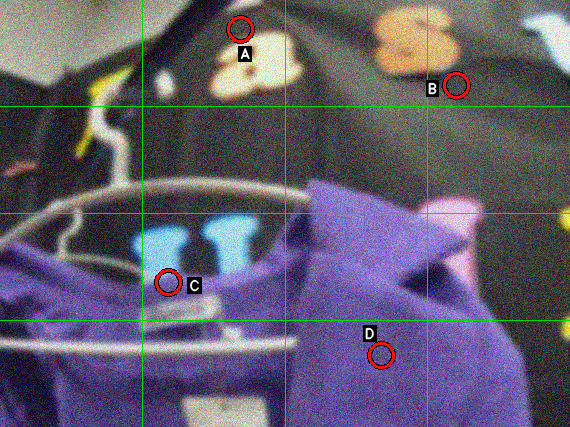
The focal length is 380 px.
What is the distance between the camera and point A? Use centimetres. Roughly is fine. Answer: Depth: 92 centimeters.
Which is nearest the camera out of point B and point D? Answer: Point D, by the look of it.
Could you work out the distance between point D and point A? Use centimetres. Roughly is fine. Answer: The distance is about 104 centimeters.
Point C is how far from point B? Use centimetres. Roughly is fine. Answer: The distance is about 72 centimeters.
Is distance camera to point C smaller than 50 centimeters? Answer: yes
